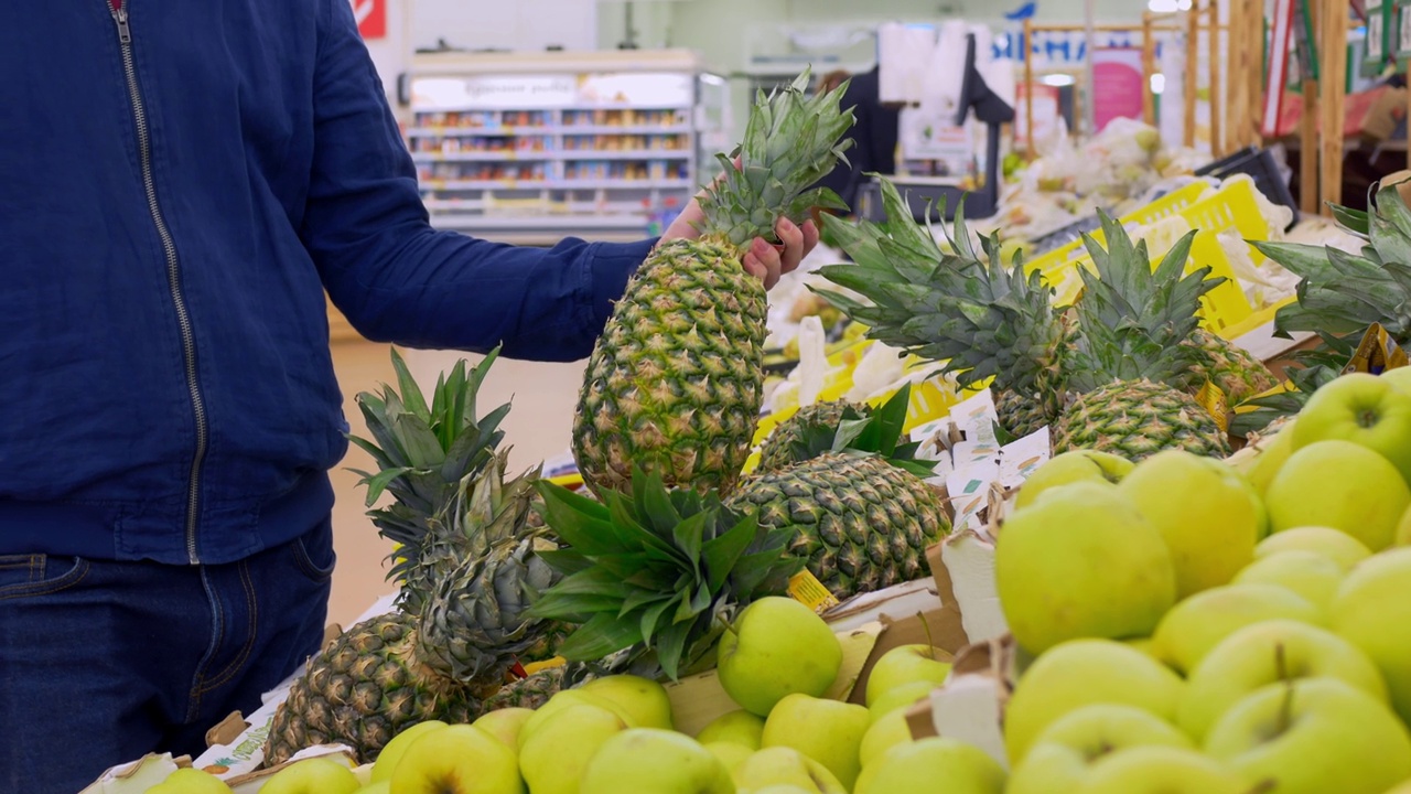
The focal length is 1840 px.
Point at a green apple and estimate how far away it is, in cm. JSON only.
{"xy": [1269, 667], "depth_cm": 91.9}
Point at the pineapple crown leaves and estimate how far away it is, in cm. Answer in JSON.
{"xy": [656, 569], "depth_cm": 111.5}
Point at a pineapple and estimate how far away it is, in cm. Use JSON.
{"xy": [703, 314], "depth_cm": 120.0}
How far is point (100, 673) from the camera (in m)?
1.255
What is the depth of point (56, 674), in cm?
124.4
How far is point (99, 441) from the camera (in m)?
1.244
